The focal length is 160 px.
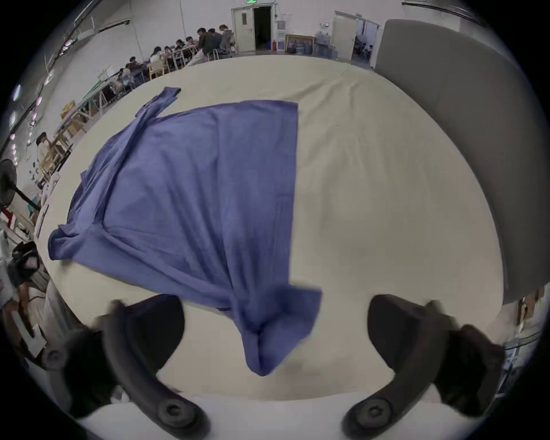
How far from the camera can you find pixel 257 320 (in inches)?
5.56

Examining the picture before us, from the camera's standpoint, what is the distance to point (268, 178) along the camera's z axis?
0.646 ft

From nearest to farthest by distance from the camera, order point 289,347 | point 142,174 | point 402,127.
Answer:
point 289,347, point 142,174, point 402,127

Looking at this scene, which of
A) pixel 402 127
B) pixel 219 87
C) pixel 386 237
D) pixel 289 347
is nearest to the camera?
pixel 289 347

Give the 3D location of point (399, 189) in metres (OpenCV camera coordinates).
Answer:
(0.188, -0.047, 0.196)

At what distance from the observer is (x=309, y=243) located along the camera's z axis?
164mm

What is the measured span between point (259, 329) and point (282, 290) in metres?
0.05

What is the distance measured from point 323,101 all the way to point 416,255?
0.37 m

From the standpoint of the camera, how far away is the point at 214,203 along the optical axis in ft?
0.60

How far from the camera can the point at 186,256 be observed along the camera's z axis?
0.507 ft

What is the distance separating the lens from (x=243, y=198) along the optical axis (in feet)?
0.60

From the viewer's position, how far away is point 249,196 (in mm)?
186

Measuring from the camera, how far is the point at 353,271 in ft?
0.49

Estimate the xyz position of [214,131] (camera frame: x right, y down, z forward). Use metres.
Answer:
(-0.105, -0.155, 0.245)

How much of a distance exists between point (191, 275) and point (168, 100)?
56.4 cm

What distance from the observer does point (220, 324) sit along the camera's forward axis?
0.479 ft

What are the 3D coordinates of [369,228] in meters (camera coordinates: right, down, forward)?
(0.111, 0.009, 0.171)

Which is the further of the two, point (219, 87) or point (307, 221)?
point (219, 87)

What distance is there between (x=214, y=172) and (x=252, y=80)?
0.43 metres

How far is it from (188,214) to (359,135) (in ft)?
1.01

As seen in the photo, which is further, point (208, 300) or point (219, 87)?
point (219, 87)

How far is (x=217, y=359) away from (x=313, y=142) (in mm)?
324

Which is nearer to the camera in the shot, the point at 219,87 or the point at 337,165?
the point at 337,165
